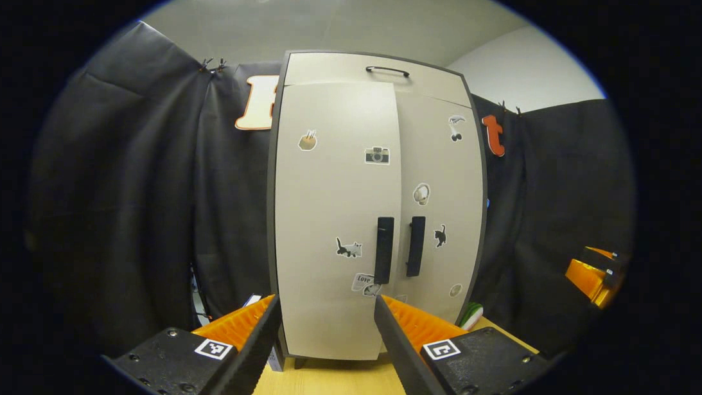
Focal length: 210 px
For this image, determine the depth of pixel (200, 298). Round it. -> about 62 centimeters
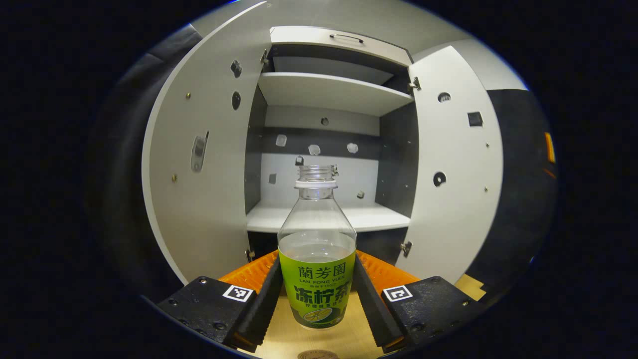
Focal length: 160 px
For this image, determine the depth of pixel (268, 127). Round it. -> about 57 centimeters
